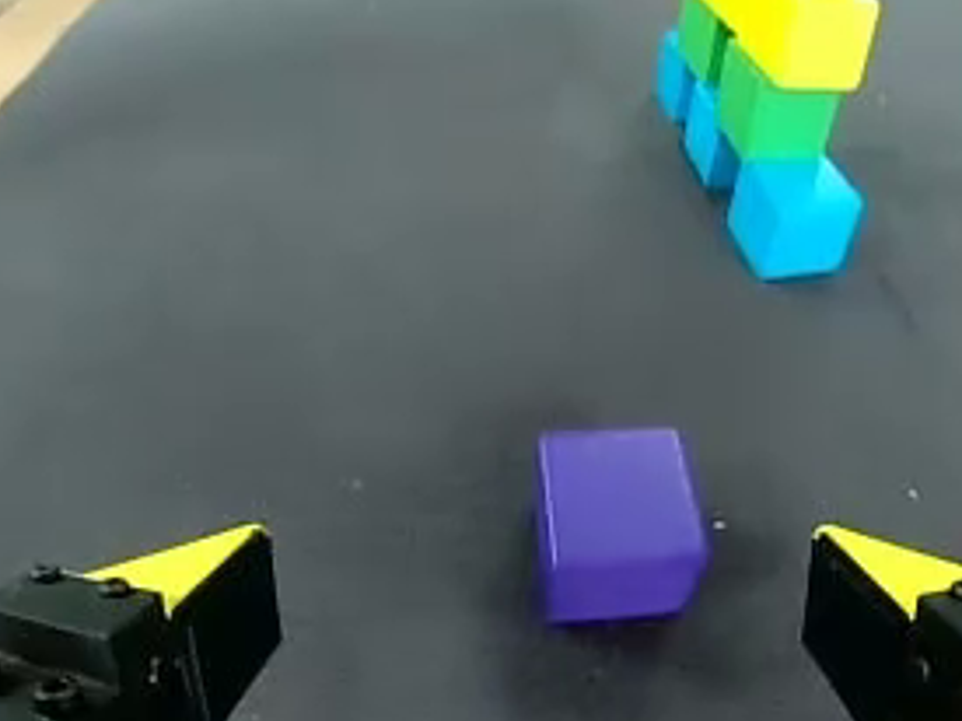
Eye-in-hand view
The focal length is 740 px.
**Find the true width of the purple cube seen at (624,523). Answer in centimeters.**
3.2

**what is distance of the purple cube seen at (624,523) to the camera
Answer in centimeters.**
13.4

